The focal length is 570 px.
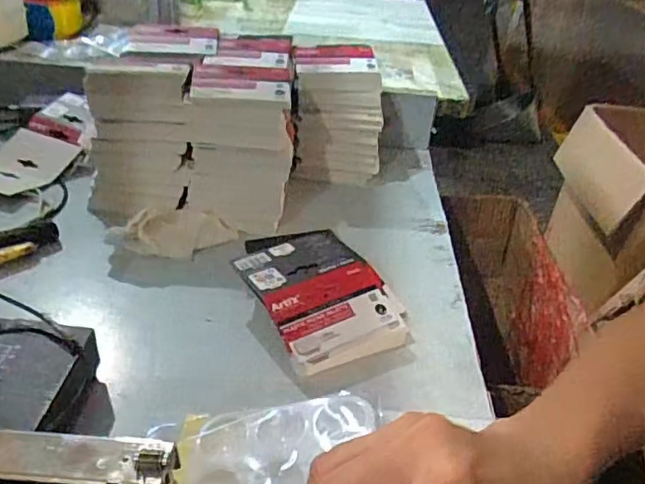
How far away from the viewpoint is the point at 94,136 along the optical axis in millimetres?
602

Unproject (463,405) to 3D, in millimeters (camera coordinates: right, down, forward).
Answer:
(113, 132, 455)

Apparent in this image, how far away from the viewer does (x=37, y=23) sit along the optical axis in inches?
36.75

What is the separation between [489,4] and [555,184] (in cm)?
73.9

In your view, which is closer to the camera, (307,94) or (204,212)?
(204,212)

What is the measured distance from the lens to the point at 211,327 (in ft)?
1.64

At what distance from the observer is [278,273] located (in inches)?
19.56

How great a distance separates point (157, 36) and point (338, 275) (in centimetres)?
41.7

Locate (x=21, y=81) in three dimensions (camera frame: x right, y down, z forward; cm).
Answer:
(-42.9, -22.8, 81.5)

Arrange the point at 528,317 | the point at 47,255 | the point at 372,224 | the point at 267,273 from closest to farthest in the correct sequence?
the point at 267,273, the point at 47,255, the point at 372,224, the point at 528,317

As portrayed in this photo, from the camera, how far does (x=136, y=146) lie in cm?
61.0

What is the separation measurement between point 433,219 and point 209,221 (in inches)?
10.48

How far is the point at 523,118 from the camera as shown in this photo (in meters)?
2.63

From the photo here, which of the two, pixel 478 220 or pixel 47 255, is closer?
pixel 47 255

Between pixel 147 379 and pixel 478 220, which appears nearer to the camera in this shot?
pixel 147 379

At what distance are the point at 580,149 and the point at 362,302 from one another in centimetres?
139.0

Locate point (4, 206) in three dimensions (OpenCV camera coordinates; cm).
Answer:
(-36.1, -4.0, 63.9)

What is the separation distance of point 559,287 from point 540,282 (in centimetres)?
5.2

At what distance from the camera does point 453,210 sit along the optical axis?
0.95 meters

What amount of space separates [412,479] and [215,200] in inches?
17.46

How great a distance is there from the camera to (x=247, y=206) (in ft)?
2.06

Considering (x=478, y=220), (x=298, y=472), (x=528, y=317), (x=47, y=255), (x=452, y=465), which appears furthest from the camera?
(x=478, y=220)

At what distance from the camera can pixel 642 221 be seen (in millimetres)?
1345
